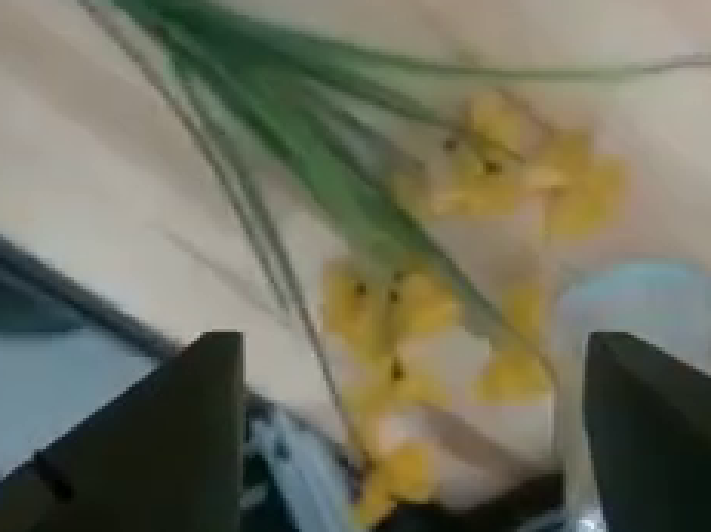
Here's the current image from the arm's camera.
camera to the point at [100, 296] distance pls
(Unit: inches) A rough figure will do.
15 in or so.
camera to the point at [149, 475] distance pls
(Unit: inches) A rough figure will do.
3 in or so.
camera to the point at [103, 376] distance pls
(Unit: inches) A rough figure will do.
17 in or so.
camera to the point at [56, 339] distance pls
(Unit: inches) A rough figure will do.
16 in or so.
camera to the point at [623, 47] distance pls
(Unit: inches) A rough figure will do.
11 in or so.
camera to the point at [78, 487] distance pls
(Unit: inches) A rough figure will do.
3 in or so.
